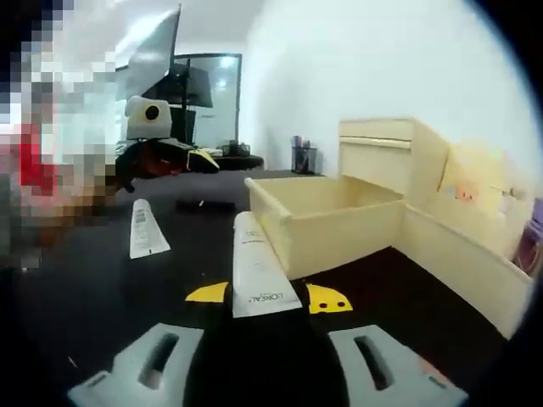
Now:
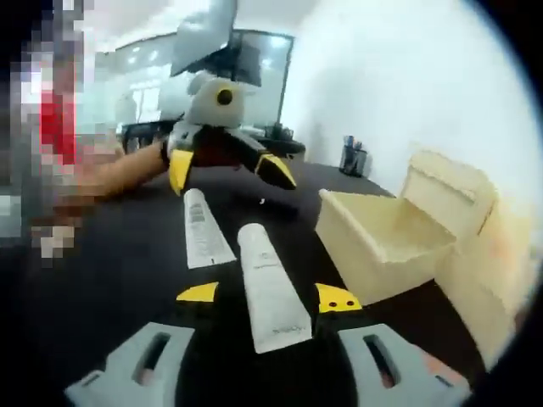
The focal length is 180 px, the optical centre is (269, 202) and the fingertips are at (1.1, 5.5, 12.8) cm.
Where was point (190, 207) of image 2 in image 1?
[135, 213]
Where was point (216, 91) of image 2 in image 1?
[144, 109]
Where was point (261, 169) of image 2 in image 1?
[191, 163]
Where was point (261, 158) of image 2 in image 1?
[188, 153]
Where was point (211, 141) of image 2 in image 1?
[146, 151]
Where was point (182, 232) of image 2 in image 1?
[130, 234]
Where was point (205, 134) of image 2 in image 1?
[140, 146]
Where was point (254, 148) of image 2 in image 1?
[182, 148]
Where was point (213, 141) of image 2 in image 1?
[148, 151]
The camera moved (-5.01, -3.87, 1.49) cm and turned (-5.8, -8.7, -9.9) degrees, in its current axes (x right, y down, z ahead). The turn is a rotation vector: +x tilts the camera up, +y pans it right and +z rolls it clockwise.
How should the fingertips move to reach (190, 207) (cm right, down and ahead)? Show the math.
In image 1: (135, 213)
Lens distortion: too large to triangulate
Estimated depth ≈ 19.1 cm
Right of the camera ≈ -9.0 cm
Down from the camera ≈ 0.5 cm
From the fingertips = (right, down, depth) - fingertips = (-9.0, 0.5, 19.1) - (1.1, 5.5, 12.8) = (-10.1, -5.0, 6.3) cm
Between the fingers? no
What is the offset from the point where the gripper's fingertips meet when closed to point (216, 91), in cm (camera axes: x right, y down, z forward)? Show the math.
In image 1: (144, 109)
Lens distortion: too large to triangulate
Estimated depth ≈ 18.3 cm
Right of the camera ≈ -6.5 cm
Down from the camera ≈ -13.6 cm
From the fingertips = (right, down, depth) - fingertips = (-6.5, -13.6, 18.3) - (1.1, 5.5, 12.8) = (-7.6, -19.1, 5.5) cm
Between the fingers? no
